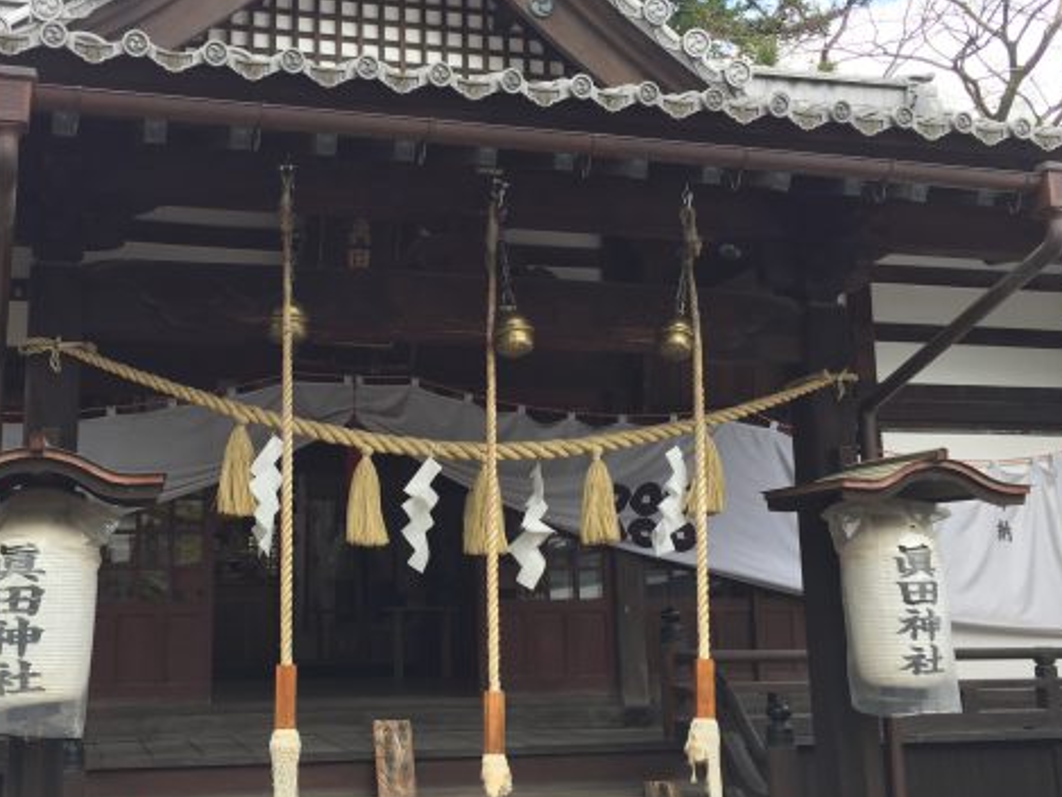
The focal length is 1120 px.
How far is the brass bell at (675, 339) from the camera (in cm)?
605.1
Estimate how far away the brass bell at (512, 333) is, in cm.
577.3
